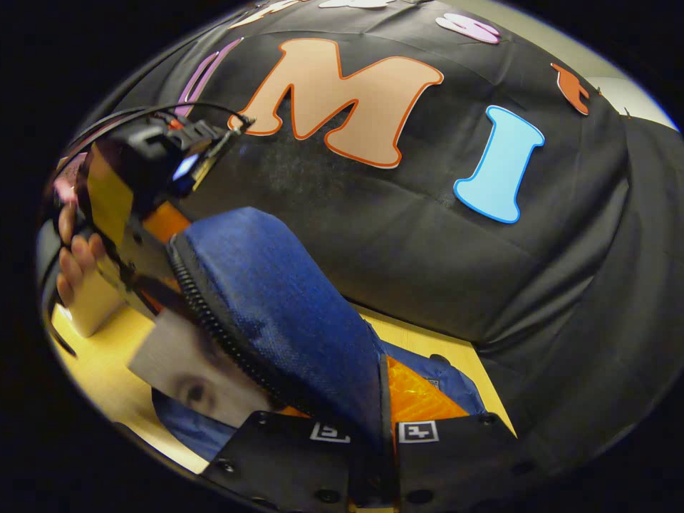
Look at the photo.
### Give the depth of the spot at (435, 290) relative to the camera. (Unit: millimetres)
Roughly 455 millimetres.

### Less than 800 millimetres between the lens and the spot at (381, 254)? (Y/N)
Y

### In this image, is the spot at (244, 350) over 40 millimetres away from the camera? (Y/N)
Y

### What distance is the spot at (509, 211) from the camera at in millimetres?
370 millimetres, roughly.

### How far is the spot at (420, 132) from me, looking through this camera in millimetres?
The depth is 349 millimetres.

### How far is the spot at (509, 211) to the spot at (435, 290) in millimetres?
~253 millimetres

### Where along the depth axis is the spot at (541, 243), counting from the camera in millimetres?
About 378 millimetres from the camera.

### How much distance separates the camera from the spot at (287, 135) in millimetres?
Estimated at 375 millimetres.

